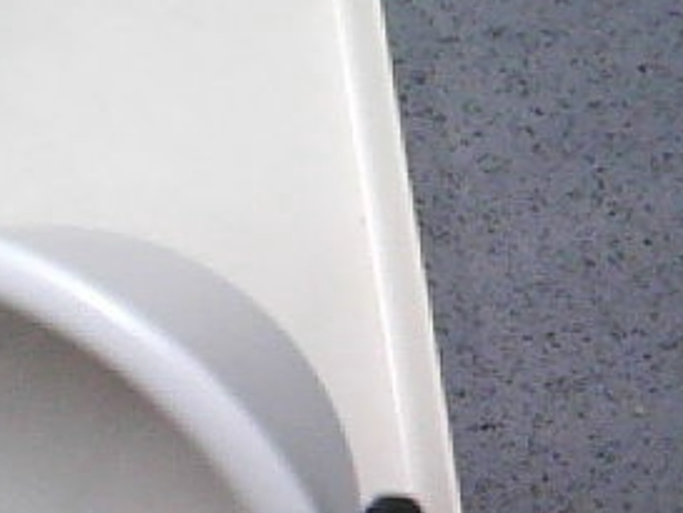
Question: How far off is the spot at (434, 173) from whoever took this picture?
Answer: about 36.2 cm

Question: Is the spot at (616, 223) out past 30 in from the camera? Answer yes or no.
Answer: no

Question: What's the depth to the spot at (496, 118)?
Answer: about 37.4 cm

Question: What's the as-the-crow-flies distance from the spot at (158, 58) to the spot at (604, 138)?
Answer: about 14.3 cm

